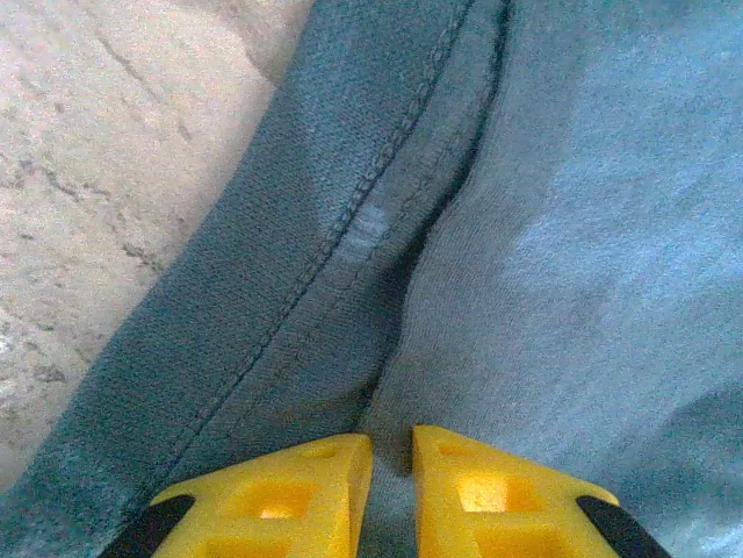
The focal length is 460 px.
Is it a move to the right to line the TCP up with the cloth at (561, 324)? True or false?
True
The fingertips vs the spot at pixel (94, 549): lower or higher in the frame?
Higher
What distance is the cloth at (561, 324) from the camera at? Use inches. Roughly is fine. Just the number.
4
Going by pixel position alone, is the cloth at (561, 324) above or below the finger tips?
Above
